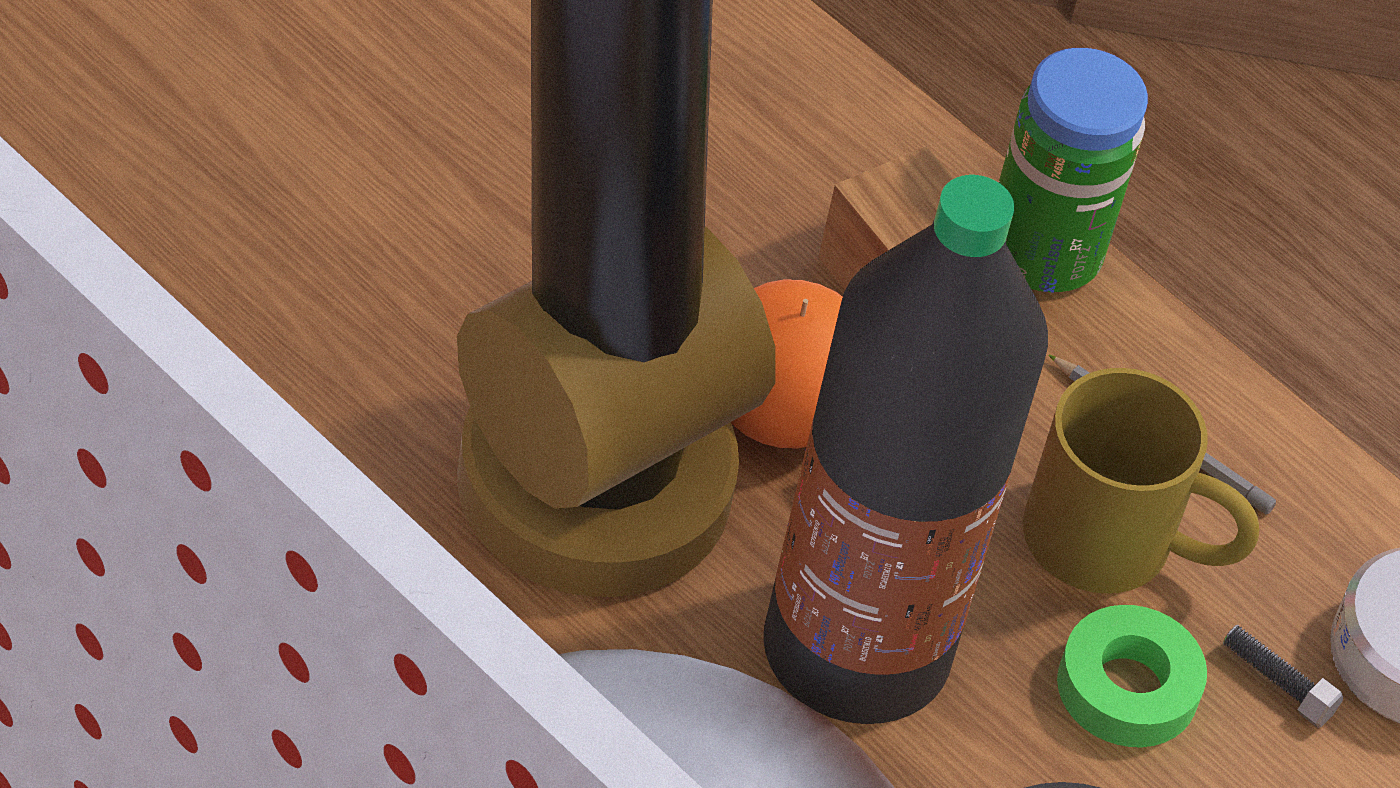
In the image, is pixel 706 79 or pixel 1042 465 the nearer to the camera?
pixel 706 79

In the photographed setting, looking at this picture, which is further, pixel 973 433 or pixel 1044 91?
pixel 1044 91

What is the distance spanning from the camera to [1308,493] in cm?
198.1

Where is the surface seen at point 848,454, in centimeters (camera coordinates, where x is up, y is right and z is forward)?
(-2.5, 6.2, 173.3)

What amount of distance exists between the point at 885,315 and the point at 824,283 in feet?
1.125

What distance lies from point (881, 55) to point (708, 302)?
1.334 meters

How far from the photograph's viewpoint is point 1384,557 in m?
1.918

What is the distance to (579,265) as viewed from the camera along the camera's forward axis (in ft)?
5.799

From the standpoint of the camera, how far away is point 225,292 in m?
1.975

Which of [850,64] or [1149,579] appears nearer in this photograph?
[1149,579]

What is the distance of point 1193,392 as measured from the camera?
201.2cm

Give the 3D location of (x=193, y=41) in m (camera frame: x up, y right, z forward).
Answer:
(0.177, -0.254, 2.072)

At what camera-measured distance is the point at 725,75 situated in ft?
6.900

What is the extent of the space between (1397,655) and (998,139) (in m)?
1.254

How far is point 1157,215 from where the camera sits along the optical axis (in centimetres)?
306.8

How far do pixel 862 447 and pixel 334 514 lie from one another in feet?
1.864

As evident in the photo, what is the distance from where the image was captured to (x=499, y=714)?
3.810ft

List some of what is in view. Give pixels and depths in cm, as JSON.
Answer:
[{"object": "bottle", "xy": [906, 464], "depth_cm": 171.7}, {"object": "bolt", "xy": [1287, 678], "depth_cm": 189.5}]
